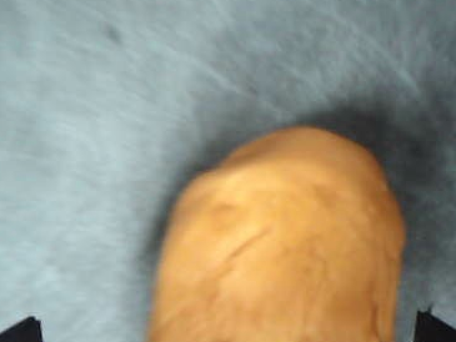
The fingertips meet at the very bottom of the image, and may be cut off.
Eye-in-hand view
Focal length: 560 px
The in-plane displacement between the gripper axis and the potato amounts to 0.007 metres to the right and 0.015 metres up.
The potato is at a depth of 0.101 metres.
